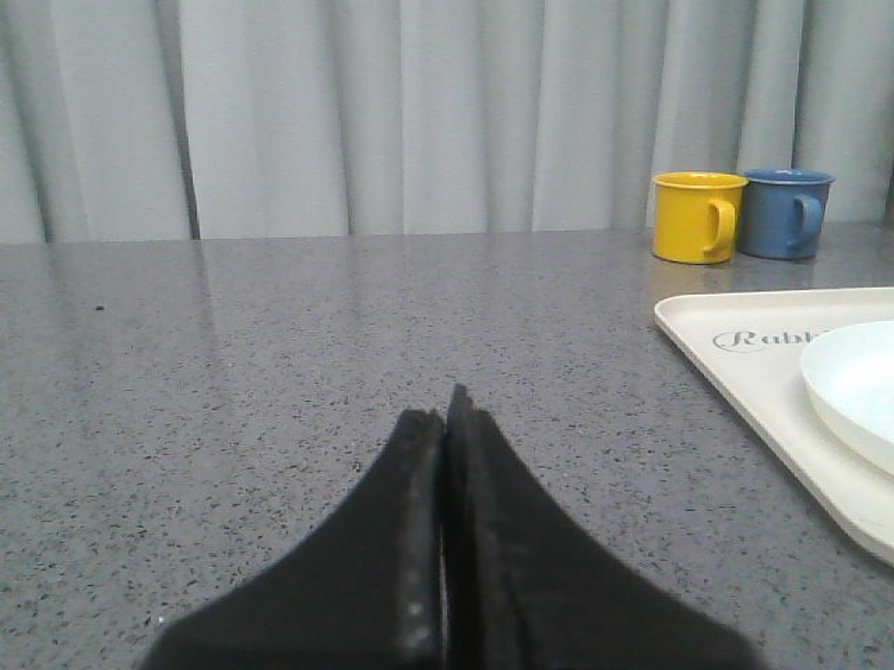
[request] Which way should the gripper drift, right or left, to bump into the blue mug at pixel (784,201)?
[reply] Right
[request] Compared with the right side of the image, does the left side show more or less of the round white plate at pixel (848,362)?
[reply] Less
